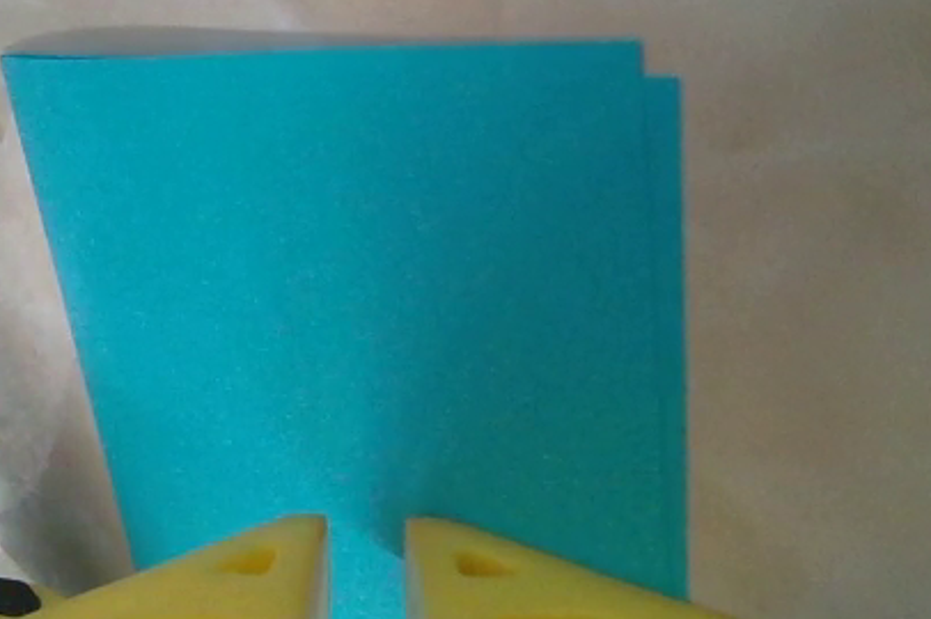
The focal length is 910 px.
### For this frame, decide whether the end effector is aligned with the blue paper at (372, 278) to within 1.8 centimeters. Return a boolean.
False

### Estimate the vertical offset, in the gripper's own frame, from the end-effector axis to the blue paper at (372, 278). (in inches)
1.2 inches up

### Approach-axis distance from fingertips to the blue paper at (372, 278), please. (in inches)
0.2 inches

